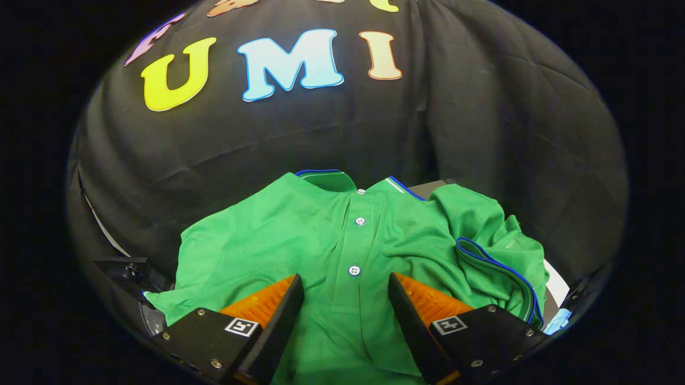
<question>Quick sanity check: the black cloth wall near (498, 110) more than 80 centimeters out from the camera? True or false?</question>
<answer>false</answer>
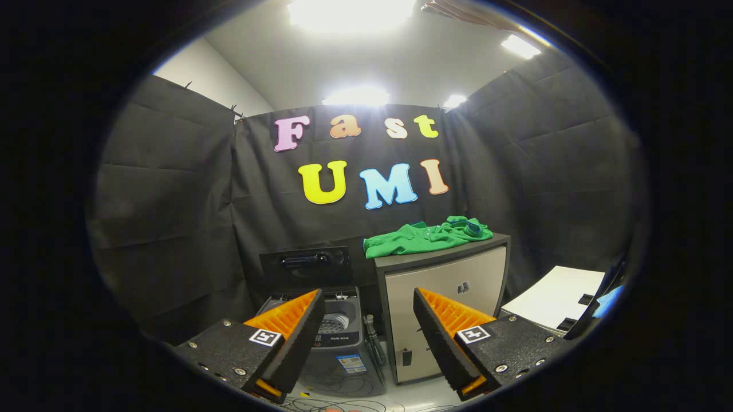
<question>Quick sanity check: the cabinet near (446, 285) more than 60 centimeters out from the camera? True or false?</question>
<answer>false</answer>
